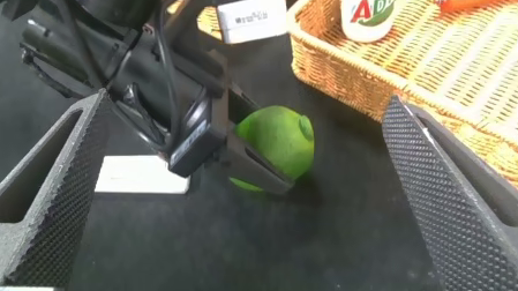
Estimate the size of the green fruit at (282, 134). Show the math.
Actual size ≈ 5.8 cm
Edge pixels: (256, 112), (312, 160)
Apparent size = √((312 - 256)² + (160 - 112)²) = 74 px
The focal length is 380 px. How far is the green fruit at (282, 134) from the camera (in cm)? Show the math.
Depth = focal length · actual size / apparent size = 380 · 5.8 / 74 = 29.8 cm
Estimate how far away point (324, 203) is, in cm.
32.0
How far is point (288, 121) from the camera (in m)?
0.29
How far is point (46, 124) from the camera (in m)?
0.47
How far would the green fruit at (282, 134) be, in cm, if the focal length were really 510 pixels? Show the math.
Depth = focal length · actual size / apparent size = 510 · 5.8 / 74 = 40.0 cm
